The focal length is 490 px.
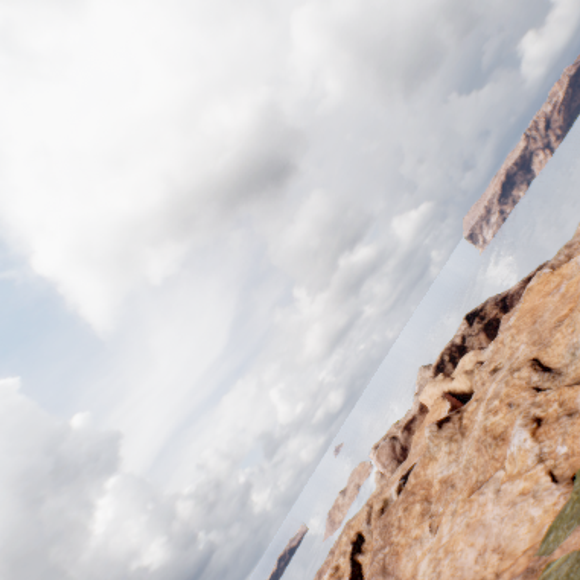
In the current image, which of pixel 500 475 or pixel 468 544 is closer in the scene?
pixel 468 544

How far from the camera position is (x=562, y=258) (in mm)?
60709

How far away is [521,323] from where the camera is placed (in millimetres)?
44561

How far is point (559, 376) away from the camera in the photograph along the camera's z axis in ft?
102

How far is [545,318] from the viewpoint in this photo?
4120 cm

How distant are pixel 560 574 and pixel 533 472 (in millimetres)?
10490

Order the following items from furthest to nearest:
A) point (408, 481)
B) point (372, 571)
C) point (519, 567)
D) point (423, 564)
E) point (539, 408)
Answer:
point (408, 481)
point (372, 571)
point (423, 564)
point (539, 408)
point (519, 567)

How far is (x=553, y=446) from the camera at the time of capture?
25889mm

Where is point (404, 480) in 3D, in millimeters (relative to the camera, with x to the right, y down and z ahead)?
(13529, 22238, 54453)

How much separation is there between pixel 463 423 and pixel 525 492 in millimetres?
23643

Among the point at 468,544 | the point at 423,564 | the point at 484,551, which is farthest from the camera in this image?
the point at 423,564

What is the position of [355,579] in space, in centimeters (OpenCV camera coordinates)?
(792, 3394, 5475)

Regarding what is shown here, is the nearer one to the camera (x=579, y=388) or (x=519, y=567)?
(x=519, y=567)

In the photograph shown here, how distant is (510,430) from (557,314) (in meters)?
13.6

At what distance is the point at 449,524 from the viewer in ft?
104

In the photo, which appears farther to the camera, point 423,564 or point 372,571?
point 372,571

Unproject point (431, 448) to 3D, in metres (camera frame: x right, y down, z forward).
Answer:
(15.42, 17.10, 50.16)

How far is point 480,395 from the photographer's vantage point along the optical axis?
167ft

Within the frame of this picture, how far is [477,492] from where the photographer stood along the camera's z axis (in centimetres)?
3107

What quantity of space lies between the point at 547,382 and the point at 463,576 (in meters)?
14.0

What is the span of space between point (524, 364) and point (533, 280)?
1363 inches

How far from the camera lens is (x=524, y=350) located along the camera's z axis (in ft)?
133

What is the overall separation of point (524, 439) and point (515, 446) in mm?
814
